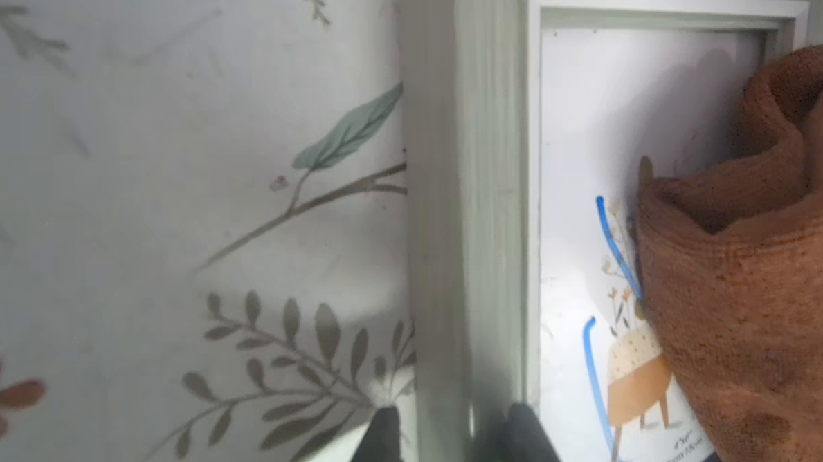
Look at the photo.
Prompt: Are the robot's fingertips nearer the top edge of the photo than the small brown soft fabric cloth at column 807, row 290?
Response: no

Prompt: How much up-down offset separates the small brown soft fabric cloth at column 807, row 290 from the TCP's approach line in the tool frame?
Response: 1.6 cm up

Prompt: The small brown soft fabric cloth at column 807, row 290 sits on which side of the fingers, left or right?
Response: right

